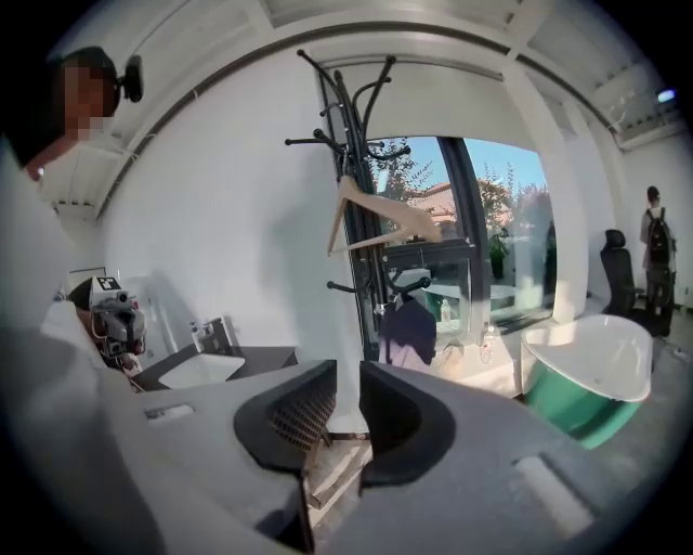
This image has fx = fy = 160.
Question: Need depth of the spot at (338, 126) from the camera.
Answer: approximately 0.716 m

Question: How far away from the viewer does the spot at (247, 178) sit?
Answer: approximately 0.628 m

Question: Who is nearer to the camera, the spot at (290, 169) or the spot at (341, 130)?
Answer: the spot at (290, 169)

Question: How far away does the spot at (225, 216) sit from the point where this was shot?
Answer: approximately 0.660 m

Question: Can you tell how far the spot at (249, 321) is from the camera?
Answer: approximately 0.712 m

Question: What is the distance between the spot at (290, 169) and the spot at (338, 126), measured point to point?
Answer: approximately 0.439 m

